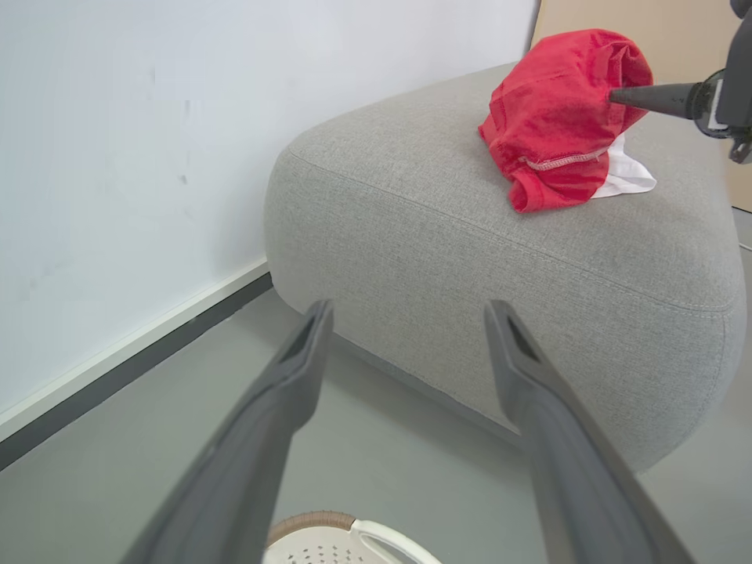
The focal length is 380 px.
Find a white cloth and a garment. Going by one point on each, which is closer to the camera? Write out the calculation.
White cloth: pixel (630, 178), depth ≈ 38.7 cm
Garment: pixel (550, 130), depth ≈ 34.5 cm
Comparison: 34.5 < 38.7
Answer: garment
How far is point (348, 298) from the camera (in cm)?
45.2
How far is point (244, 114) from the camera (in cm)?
52.8
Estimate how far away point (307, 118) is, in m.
0.630
